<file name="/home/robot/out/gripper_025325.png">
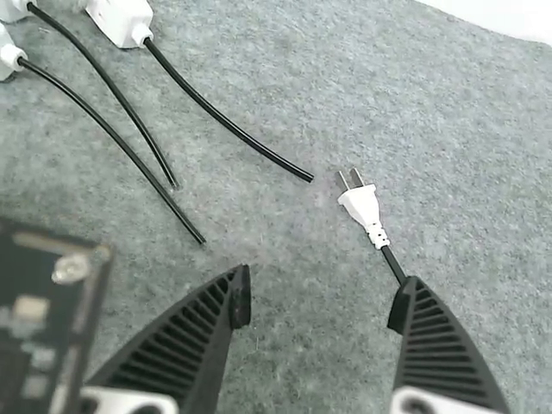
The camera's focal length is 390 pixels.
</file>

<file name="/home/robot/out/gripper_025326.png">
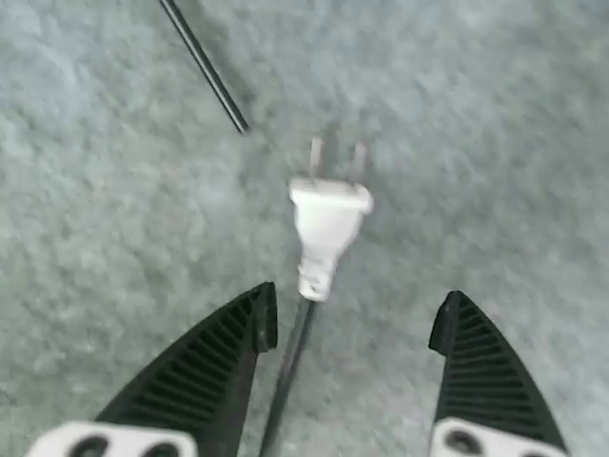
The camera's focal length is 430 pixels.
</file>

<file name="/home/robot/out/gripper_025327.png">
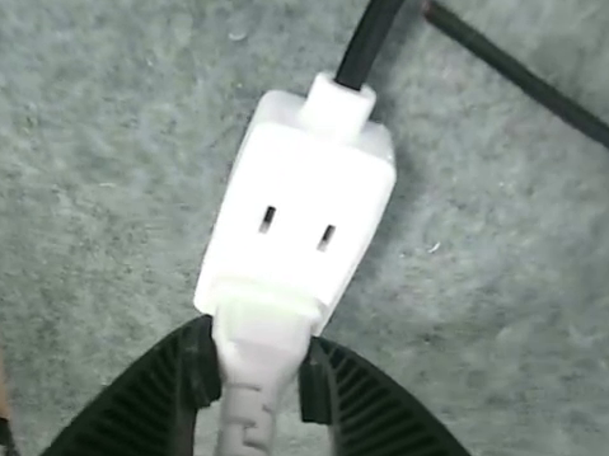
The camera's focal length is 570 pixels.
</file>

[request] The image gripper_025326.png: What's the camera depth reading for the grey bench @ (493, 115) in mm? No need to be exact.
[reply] 141
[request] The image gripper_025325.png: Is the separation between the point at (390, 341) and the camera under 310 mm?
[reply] yes
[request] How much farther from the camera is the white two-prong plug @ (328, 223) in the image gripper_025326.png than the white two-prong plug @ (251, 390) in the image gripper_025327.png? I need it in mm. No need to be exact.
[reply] 26
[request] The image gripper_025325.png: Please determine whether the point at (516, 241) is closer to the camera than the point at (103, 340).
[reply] no
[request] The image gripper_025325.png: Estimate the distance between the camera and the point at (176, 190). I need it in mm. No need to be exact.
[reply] 205
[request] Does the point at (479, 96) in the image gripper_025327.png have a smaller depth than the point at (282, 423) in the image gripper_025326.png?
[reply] yes
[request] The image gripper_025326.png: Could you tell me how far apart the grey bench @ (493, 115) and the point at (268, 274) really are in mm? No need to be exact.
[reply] 94
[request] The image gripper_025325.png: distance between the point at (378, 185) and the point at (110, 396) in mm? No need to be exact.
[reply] 220
